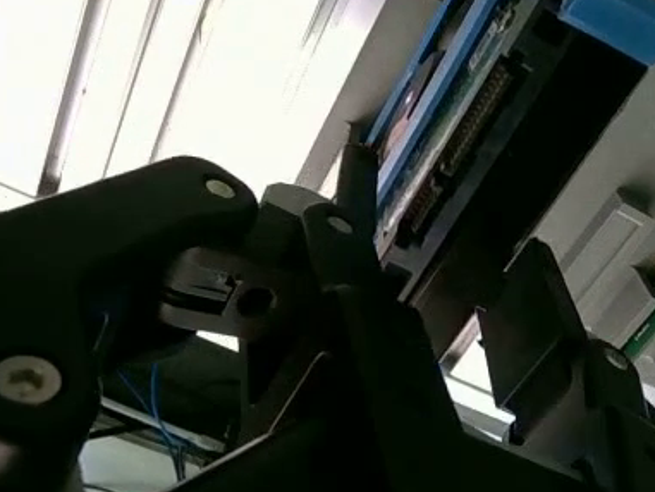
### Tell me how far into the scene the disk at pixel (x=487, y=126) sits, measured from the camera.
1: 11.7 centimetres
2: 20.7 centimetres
1: 11.7 centimetres

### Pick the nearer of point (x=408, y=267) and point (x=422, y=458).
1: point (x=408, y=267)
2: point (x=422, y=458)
2: point (x=422, y=458)

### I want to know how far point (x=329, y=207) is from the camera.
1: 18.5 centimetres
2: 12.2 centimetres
2: 12.2 centimetres

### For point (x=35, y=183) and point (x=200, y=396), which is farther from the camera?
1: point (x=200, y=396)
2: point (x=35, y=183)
1: point (x=200, y=396)

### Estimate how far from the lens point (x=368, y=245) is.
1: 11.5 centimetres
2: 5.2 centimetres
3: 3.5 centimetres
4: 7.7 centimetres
1: 11.5 centimetres

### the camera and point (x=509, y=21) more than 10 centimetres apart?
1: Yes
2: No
1: Yes

